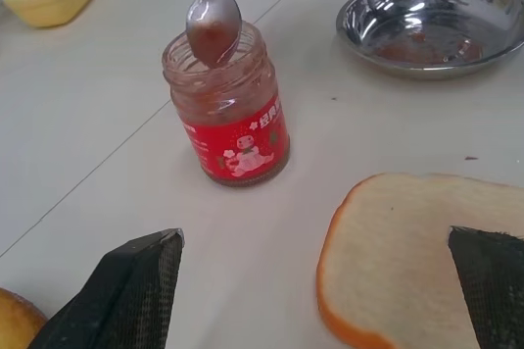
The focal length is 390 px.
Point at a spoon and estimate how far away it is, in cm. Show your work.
Location: (213, 18)
Opposite edges: (187, 15), (241, 23)
Apparent size = sqrt((241 - 187)^2 + (23 - 15)^2) = 55 px
Actual size ≈ 2.6 cm
Distance from the camera = focal length * actual size / apparent size = 390 * 2.6 / 55 = 18.4 cm
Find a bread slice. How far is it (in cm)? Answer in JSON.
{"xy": [389, 294], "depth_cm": 17.4}
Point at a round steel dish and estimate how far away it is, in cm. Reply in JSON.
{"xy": [444, 24], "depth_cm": 31.0}
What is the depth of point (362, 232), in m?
0.196
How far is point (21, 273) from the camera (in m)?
0.228
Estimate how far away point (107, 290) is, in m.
0.066
